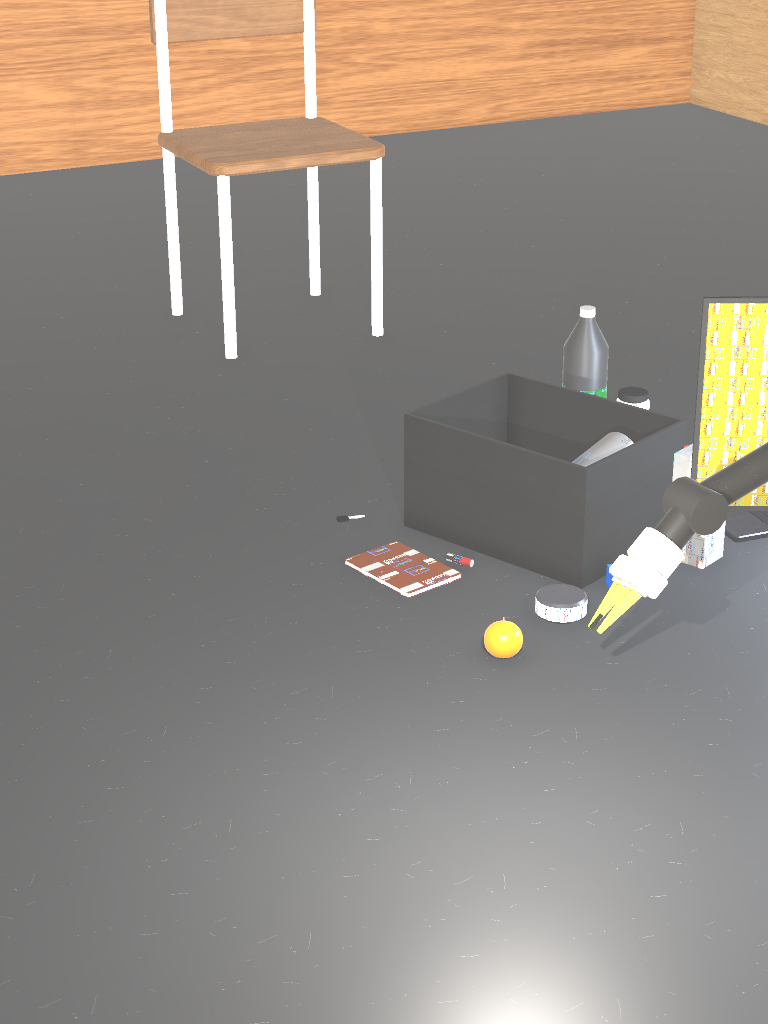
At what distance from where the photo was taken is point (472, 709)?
101.84 inches

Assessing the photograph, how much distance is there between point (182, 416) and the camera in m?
3.727

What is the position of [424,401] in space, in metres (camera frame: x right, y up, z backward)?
(0.089, 0.242, -3.800)

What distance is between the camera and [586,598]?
2.848 m

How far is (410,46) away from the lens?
6.312 meters

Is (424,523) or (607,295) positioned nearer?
(424,523)

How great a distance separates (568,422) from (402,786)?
1.053m

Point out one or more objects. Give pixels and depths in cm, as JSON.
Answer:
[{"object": "can", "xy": [561, 603], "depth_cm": 282.6}]

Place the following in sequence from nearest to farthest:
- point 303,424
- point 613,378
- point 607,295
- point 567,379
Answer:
point 567,379
point 303,424
point 613,378
point 607,295

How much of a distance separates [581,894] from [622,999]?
0.200 metres

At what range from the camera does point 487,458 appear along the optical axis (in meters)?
3.005

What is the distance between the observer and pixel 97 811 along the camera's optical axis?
92.38 inches

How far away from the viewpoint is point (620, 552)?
3.017 meters

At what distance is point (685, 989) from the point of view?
200.2 cm

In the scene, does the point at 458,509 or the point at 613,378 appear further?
the point at 613,378

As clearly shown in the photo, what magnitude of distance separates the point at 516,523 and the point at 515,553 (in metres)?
0.057

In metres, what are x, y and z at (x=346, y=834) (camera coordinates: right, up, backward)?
(-0.049, -0.425, -2.293)

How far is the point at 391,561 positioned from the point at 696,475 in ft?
1.790
